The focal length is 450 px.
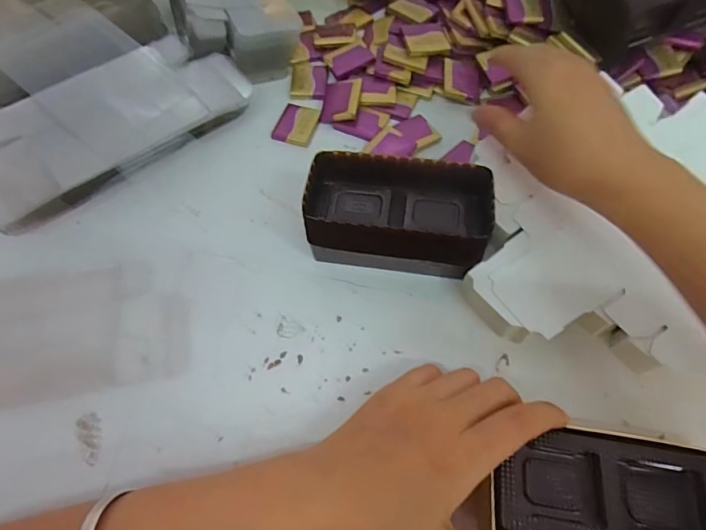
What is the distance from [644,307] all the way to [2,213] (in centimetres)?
41.7

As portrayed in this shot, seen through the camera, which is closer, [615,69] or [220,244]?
[220,244]

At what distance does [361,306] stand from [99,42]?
0.29 m

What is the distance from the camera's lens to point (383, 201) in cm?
29.5

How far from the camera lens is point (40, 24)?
349 millimetres

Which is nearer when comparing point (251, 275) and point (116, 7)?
point (251, 275)

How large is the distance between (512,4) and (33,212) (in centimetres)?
41.4

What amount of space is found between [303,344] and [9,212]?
215 millimetres

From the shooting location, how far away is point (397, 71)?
0.39 meters

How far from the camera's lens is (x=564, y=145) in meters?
0.25

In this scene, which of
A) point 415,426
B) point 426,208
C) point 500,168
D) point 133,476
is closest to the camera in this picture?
point 415,426

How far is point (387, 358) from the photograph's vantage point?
282 millimetres

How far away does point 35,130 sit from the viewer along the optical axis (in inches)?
12.53

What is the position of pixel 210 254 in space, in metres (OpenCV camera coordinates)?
(-0.100, -0.007, 0.315)

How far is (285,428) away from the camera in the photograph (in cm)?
26.1

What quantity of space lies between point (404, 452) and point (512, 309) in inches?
4.53

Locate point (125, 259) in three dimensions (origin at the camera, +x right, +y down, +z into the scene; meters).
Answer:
(-0.154, -0.004, 0.304)

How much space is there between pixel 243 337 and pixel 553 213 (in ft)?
0.73

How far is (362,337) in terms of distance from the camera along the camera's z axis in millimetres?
288

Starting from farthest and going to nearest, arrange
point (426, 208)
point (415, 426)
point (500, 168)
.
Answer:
point (500, 168) → point (426, 208) → point (415, 426)

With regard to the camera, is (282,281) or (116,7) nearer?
(282,281)

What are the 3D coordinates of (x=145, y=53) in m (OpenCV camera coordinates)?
(-0.164, -0.167, 0.355)

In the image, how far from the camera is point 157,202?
326 mm
